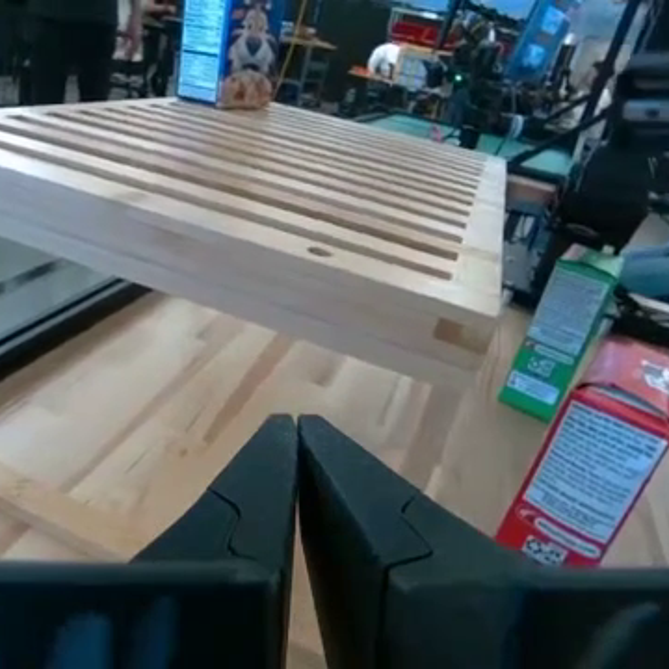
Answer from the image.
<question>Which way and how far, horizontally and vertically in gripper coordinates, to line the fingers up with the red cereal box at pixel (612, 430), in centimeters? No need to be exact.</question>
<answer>Move the gripper 14 cm right and 6 cm down.</answer>
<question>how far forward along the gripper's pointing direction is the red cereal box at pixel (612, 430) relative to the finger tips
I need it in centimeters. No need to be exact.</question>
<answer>Approximately 12 cm.</answer>
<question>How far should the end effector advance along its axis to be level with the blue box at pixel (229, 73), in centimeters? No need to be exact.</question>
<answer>37 cm forward.</answer>
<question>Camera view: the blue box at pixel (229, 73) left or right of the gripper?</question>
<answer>Left.</answer>
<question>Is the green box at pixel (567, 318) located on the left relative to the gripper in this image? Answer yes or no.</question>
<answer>no</answer>
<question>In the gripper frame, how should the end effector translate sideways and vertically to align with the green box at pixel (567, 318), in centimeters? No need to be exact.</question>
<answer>The sideways and vertical offset from the gripper's axis to the green box at pixel (567, 318) is 22 cm right and 8 cm down.</answer>
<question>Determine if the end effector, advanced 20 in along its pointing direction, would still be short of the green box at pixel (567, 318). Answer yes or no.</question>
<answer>no</answer>
